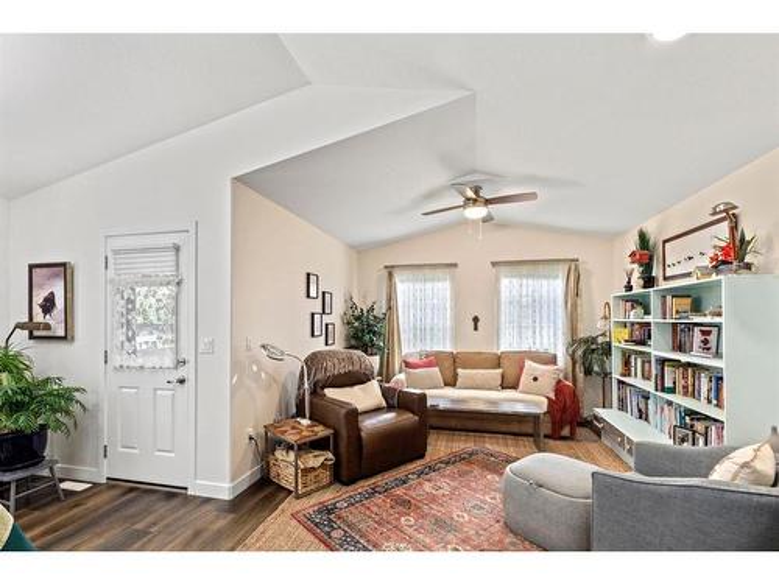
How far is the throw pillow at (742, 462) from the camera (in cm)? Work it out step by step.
Edge pixels: (709, 473), (775, 480)
True span ≈ 27.3 cm
Apparent span = sqrt((775 - 709)^2 + (480 - 473)^2) = 66 px
Focal length ≈ 390 px
Depth = focal length * true span / apparent span = 390 * 27.3 / 66 = 161.3 cm
